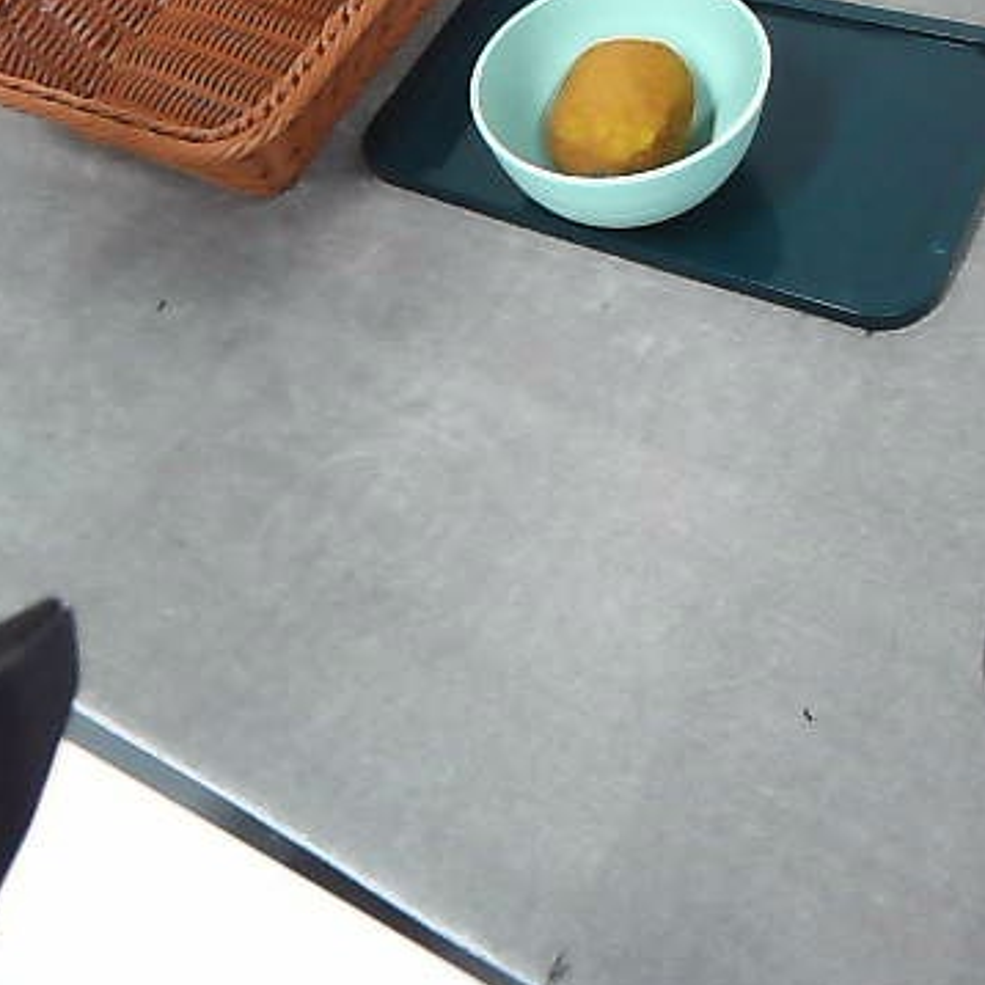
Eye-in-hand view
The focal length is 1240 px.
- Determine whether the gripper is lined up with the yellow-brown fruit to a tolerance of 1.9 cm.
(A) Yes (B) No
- B
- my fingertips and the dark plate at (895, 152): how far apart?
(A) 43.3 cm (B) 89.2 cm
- A
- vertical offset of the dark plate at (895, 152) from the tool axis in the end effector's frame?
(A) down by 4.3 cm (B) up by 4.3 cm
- A
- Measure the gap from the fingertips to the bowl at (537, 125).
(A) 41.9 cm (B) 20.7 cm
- A
